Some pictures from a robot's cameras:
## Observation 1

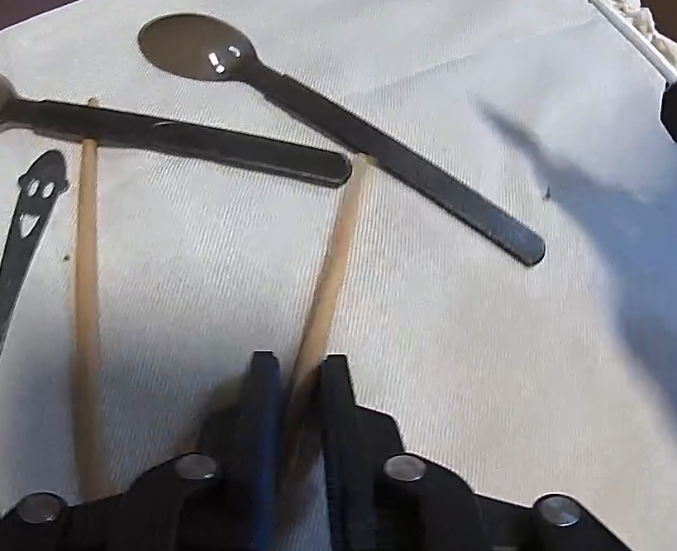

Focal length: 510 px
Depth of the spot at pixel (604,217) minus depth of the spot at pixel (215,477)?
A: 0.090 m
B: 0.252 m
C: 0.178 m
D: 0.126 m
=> A
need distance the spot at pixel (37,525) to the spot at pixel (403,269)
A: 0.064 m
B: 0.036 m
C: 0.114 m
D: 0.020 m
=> C
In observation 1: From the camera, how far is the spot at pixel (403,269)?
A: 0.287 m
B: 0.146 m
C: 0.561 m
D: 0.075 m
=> B
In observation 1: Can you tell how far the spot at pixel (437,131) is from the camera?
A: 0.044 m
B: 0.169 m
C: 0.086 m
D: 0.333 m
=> B
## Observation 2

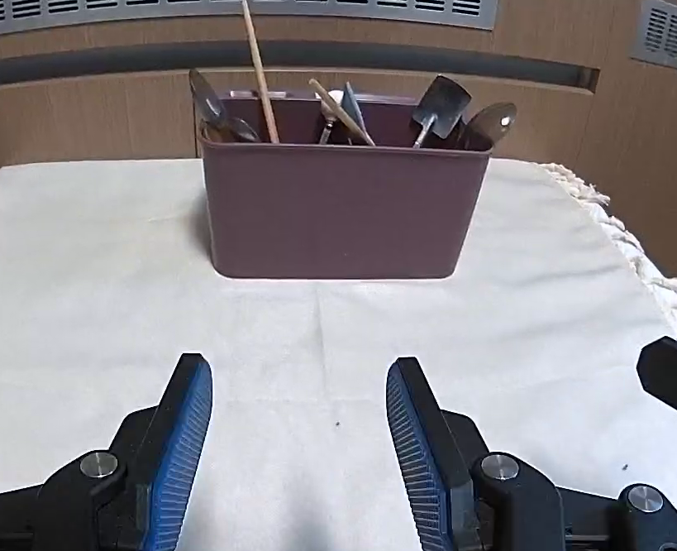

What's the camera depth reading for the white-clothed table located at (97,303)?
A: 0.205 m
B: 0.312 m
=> B
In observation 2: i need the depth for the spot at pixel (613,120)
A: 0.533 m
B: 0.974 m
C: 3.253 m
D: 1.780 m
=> A
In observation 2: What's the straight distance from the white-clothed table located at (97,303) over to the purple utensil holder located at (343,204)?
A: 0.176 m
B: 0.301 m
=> A
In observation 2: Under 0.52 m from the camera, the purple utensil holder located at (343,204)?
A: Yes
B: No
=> A
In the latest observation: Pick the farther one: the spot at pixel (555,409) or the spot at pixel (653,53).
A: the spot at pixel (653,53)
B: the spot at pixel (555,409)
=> A
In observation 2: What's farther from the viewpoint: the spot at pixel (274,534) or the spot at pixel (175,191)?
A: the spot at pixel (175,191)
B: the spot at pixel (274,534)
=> A
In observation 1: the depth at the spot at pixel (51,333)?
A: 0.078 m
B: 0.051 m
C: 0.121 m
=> C
